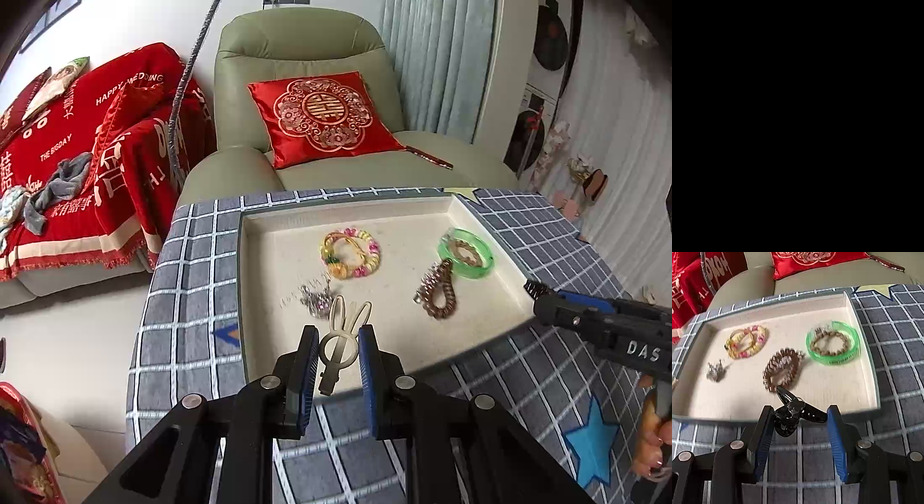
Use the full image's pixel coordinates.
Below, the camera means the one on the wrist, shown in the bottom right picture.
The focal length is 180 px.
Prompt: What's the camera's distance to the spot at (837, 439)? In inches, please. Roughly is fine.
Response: Depth: 3 inches.

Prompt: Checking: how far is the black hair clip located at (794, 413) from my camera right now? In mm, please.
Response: The camera is 120 millimeters from the black hair clip located at (794, 413).

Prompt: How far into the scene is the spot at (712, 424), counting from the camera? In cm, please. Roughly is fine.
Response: The spot at (712, 424) sits about 21 centimeters away.

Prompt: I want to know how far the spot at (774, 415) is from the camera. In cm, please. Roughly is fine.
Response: Somewhere near 12 centimeters.

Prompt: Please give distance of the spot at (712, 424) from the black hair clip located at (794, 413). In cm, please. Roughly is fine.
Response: That's roughly 15 centimeters.

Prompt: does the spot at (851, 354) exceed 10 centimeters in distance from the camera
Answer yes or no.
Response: Yes.

